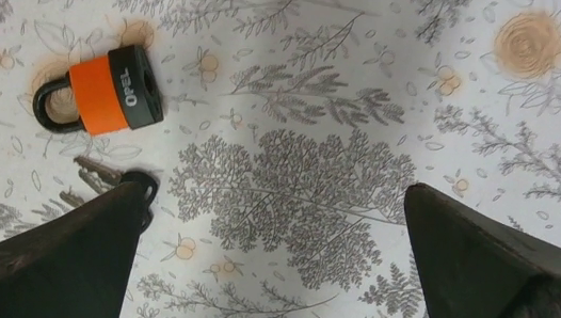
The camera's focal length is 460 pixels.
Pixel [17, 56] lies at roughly 26.5 centimeters from the camera.
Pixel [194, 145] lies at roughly 28.1 centimeters from the camera.
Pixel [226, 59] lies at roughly 27.0 centimeters from the camera.
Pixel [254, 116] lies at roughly 27.8 centimeters from the camera.
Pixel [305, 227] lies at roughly 29.6 centimeters from the camera.
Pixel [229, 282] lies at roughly 30.3 centimeters from the camera.
